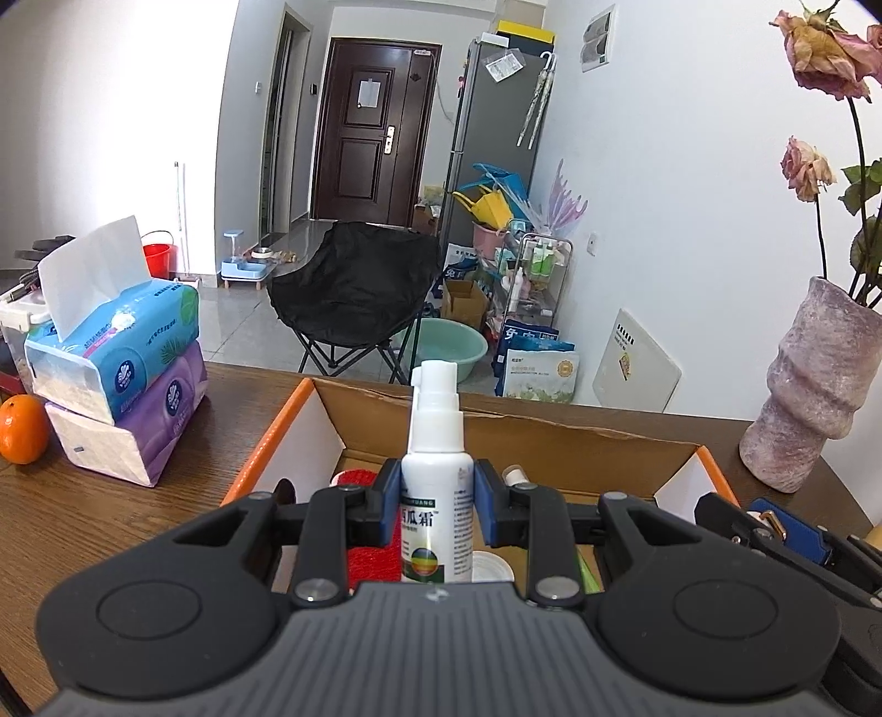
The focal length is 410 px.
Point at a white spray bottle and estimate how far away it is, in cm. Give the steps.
Location: (436, 466)
Edges: (402, 471), (473, 471)
Span in pixels = 473 - 402 = 71 px
Actual span: about 2.4 cm
Distance from the camera = focal length * actual span / span in pixels = 410 * 2.4 / 71 = 13.9 cm
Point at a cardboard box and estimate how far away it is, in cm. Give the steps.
Location: (463, 302)
Edges: (442, 296), (486, 308)
Span in pixels = sqrt((486 - 442)^2 + (308 - 296)^2) = 46 px
Actual span: about 23.3 cm
Distance from the camera = focal length * actual span / span in pixels = 410 * 23.3 / 46 = 207.7 cm
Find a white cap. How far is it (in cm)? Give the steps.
Location: (436, 419)
Edges: (413, 406), (458, 406)
Span in pixels = 458 - 413 = 45 px
Actual span: about 1.6 cm
Distance from the camera = focal length * actual span / span in pixels = 410 * 1.6 / 45 = 14.6 cm
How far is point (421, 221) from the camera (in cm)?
392.9
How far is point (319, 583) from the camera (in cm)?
6.1
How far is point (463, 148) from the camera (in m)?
2.478
